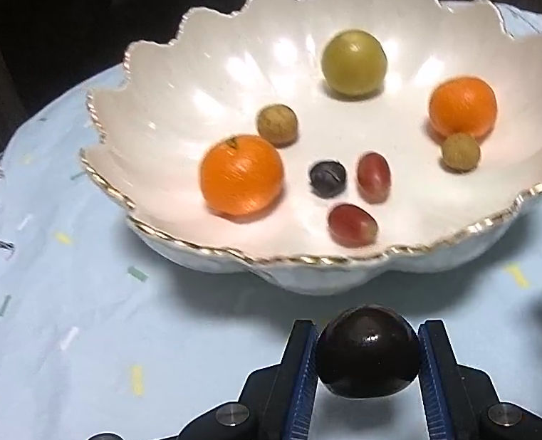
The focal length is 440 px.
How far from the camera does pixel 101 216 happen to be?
10.50 inches

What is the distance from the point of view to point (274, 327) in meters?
0.198

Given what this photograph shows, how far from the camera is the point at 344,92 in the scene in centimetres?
29.3

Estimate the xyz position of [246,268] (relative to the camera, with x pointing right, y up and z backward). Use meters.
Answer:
(-0.009, -0.017, -0.157)

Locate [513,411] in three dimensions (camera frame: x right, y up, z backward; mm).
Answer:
(45, -37, -69)

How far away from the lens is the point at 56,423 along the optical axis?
0.176 meters

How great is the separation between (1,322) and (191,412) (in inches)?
5.41

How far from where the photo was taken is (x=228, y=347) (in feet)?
0.636

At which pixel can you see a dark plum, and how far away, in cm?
[366, 361], 10.2 cm

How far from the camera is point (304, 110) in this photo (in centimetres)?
29.8

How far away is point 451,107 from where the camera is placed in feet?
0.763

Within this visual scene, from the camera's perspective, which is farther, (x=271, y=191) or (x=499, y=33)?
(x=499, y=33)

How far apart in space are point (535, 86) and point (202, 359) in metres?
0.242

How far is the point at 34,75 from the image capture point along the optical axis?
22.78 inches

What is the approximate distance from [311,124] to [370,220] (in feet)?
0.346

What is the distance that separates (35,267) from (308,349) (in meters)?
0.212

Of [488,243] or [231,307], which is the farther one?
[231,307]

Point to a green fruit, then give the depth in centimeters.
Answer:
[352,62], 27.7 centimeters

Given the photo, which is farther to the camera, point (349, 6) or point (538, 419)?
point (349, 6)
